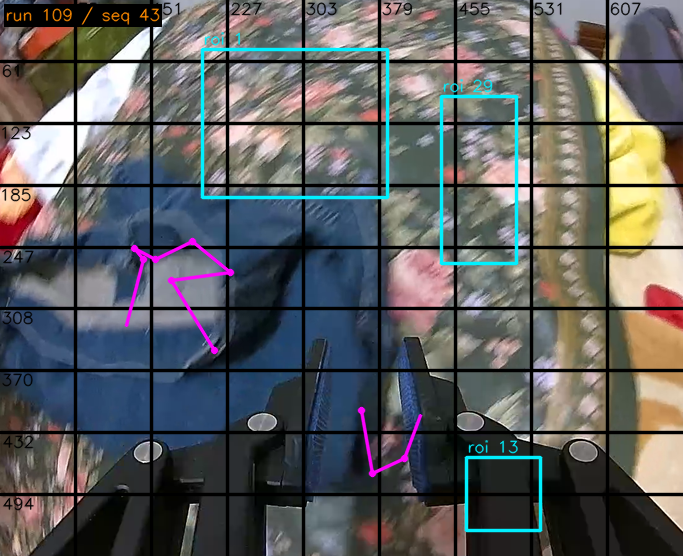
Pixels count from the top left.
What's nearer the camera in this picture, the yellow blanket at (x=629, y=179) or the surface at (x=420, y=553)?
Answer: It's the surface at (x=420, y=553).
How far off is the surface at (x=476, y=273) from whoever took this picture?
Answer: Looks like 23.9 cm.
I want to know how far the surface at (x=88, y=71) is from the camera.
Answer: Roughly 112.5 cm.
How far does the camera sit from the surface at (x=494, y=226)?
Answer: Depth: 27.5 cm.
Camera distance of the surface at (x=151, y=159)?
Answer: The depth is 34.7 cm.
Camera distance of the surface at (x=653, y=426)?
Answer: The surface at (x=653, y=426) sits about 16.2 cm away.
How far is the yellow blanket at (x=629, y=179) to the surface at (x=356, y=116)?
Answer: That's roughly 26.4 cm.
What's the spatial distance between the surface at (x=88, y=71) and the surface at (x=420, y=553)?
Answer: Roughly 174.6 cm.
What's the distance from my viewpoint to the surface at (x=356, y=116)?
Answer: The surface at (x=356, y=116) sits about 31.4 cm away.
